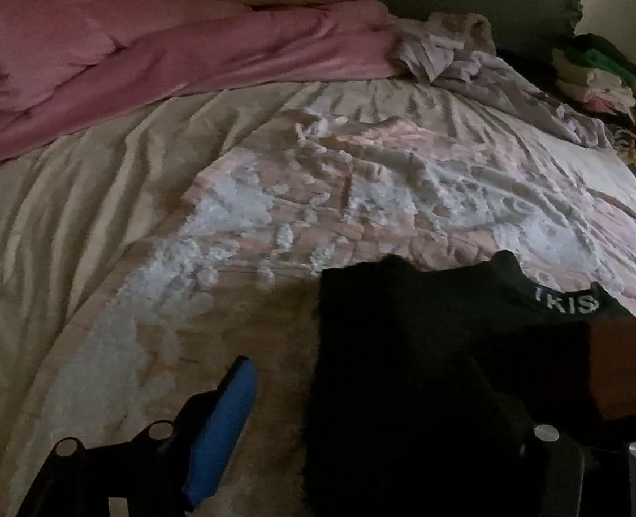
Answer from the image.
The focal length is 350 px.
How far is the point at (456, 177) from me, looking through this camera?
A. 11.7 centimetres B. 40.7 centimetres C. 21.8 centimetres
B
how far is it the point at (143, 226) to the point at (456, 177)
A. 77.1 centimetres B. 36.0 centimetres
B
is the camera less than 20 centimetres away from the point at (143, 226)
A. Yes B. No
B
